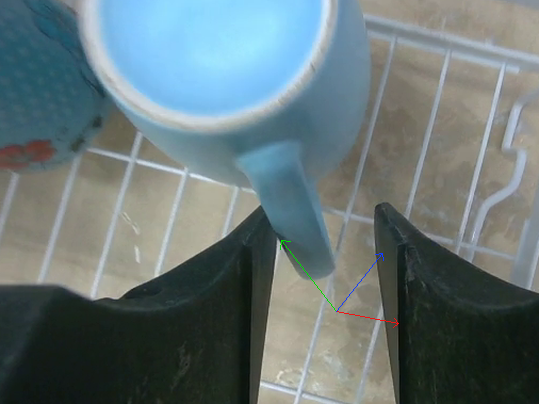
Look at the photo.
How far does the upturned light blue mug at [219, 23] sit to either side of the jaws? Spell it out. twenty-four millimetres left
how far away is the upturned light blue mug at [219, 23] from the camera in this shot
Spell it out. ninety-five millimetres
